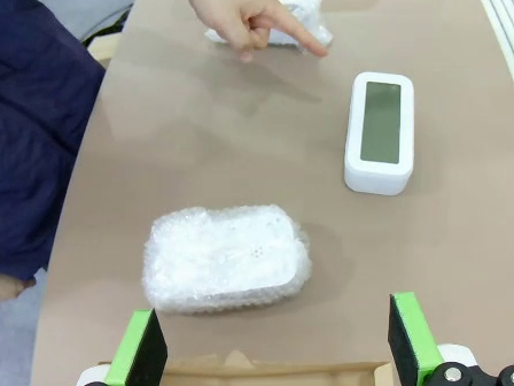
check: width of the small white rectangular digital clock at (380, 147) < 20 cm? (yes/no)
yes
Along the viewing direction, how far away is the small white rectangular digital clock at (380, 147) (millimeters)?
about 420 mm
